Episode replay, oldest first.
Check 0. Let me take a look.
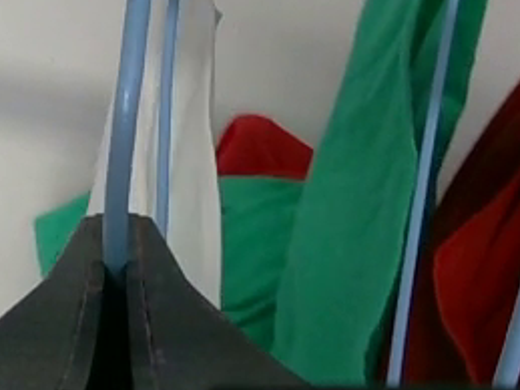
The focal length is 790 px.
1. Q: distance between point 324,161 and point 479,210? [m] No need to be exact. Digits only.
0.08
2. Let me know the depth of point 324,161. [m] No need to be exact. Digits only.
0.39
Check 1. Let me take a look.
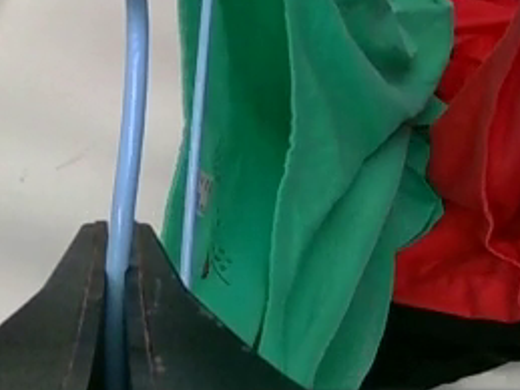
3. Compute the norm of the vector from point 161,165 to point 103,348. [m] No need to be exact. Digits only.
0.57
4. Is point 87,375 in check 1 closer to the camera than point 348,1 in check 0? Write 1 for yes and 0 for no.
1
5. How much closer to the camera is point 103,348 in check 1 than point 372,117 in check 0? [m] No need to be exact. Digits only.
0.26
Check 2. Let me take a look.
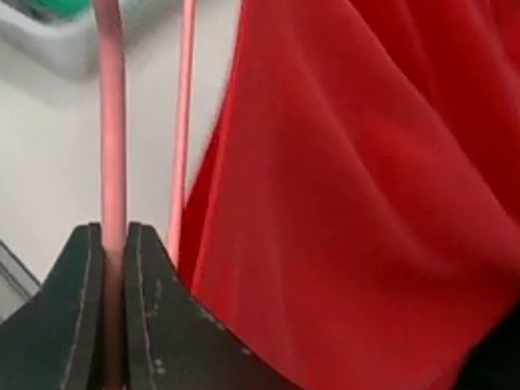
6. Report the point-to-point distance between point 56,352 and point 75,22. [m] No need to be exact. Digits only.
0.65
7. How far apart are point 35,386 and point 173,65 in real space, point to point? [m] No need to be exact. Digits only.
0.75
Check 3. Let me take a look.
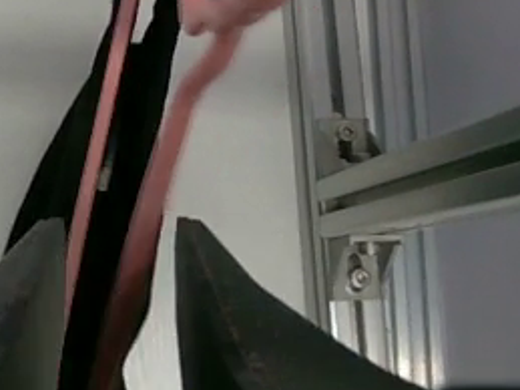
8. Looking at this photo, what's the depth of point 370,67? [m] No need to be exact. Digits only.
0.60
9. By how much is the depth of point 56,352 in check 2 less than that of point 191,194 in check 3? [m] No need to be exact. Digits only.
0.46
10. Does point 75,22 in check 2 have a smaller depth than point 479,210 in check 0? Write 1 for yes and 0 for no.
0
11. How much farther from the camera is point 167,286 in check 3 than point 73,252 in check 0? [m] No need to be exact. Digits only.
0.41
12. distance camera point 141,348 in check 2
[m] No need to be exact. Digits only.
0.09
